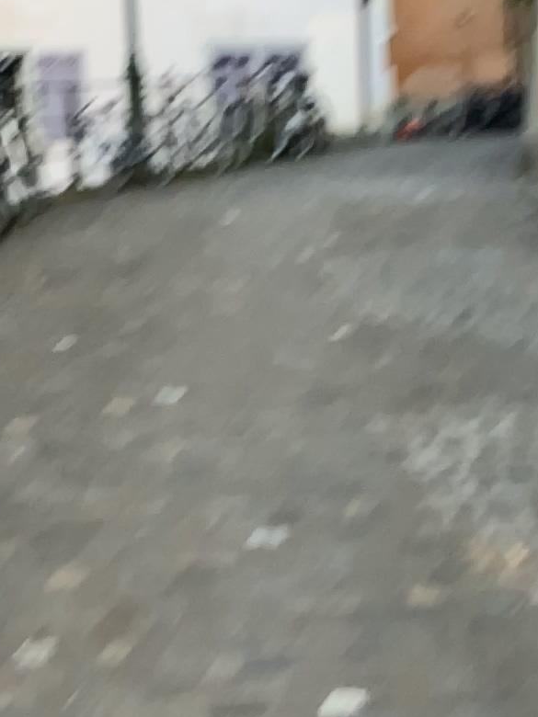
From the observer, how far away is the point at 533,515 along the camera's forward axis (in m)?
4.05

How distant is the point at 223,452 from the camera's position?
181 inches

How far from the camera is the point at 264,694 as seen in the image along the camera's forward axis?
299 centimetres

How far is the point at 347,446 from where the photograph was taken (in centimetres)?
468

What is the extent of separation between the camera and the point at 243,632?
3.29 metres
